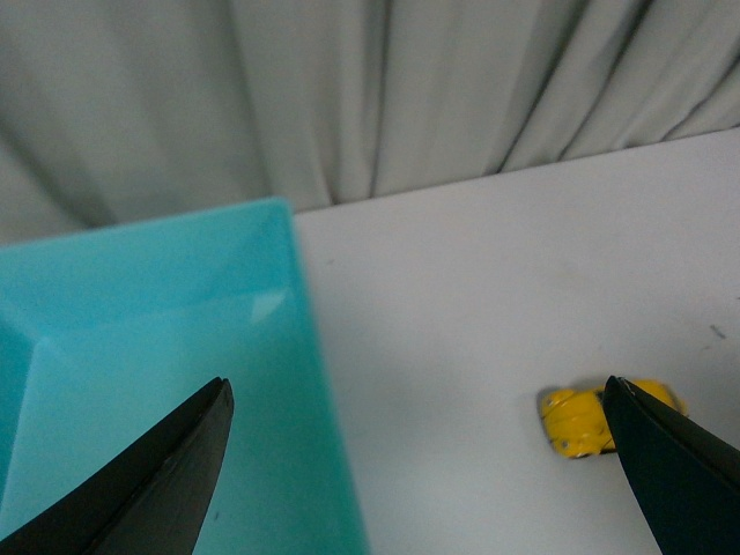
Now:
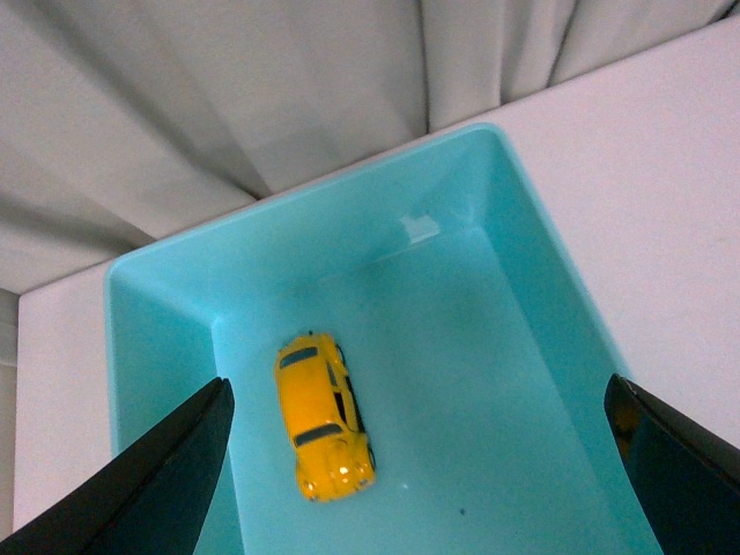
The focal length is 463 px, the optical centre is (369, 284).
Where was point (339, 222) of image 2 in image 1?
[162, 261]
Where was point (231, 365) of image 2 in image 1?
[44, 383]
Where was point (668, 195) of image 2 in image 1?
[440, 285]
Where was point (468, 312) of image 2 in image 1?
[267, 355]
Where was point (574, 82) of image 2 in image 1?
[388, 198]
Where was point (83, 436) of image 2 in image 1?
out of view
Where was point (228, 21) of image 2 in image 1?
[90, 96]
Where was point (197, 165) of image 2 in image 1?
[56, 204]
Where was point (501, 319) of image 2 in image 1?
[292, 363]
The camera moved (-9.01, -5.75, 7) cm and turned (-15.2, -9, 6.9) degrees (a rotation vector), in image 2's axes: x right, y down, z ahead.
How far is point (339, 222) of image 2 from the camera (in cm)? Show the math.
Same point in image 1: (162, 261)
Lens distortion: small
Corrected for the turn = (162, 261) rotated by (15.2, 9, -6.9) degrees = (229, 159)
Shift in x = 229 - 339 = -110 px
Pixels from centre = 229 - 369 = -140 px
Depth = (focal length × move right - pixels from centre × move ahead) / shift = (463 × (-9.01) - (-140) × 7) / (-110) = (-4171.63 - (-980)) / (-110) = -3191.63 / (-110) = 29.0 cm
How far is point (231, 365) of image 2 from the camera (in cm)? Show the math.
Same point in image 1: (44, 383)
Lens distortion: small
Corrected for the turn = (44, 383) rotated by (15.2, 9, -6.9) degrees = (155, 285)
Shift in y = 285 - 365 = -80 px
Pixels from centre = 285 - 284 = 1 px
Depth = (focal length × move down - pixels from centre × move ahead) / shift = (463 × (-5.75) - 1 × 7) / (-80) = (-2662.25 - 7) / (-80) = -2669.25 / (-80) = 33.4 cm
